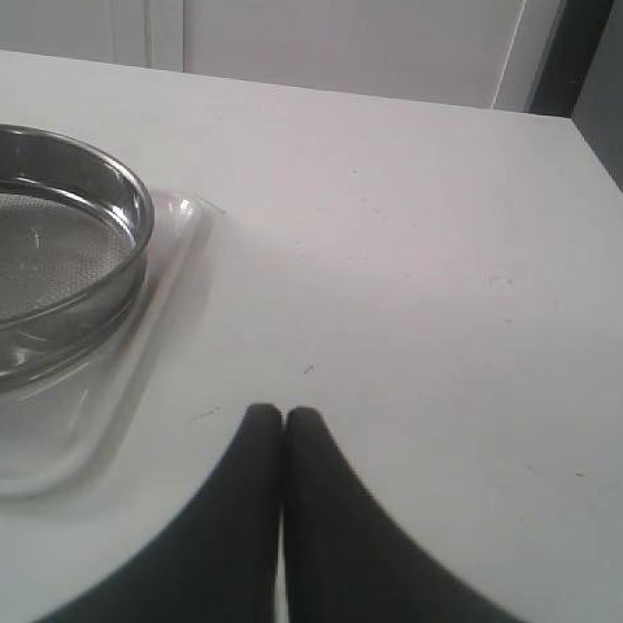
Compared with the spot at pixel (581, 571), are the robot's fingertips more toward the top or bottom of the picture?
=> top
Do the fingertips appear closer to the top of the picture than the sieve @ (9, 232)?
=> no
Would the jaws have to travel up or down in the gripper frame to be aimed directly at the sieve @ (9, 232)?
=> down
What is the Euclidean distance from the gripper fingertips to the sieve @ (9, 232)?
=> 34.7 cm
